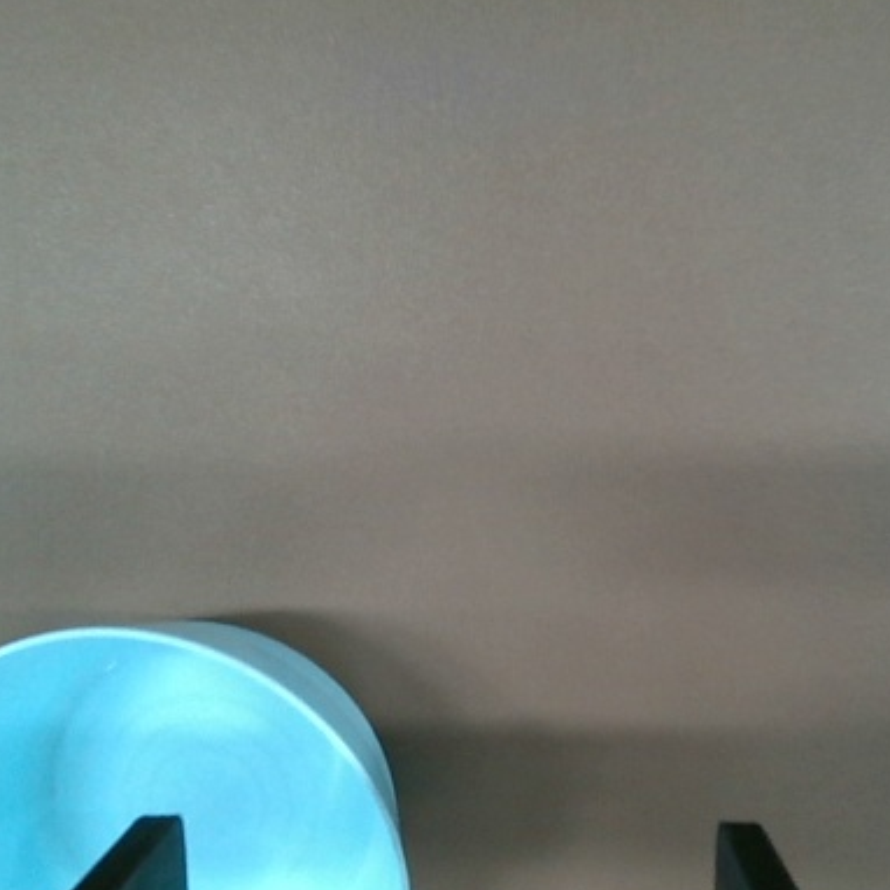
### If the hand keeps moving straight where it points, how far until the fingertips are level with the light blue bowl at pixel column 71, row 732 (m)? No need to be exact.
0.06 metres

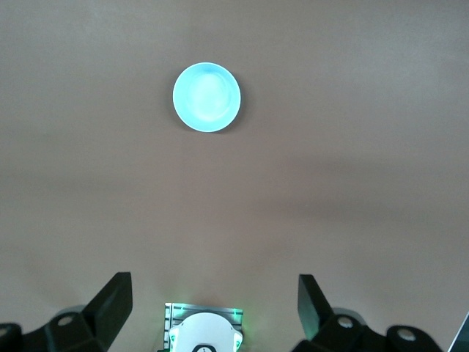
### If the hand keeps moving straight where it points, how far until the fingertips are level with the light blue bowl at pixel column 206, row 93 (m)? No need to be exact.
0.40 metres

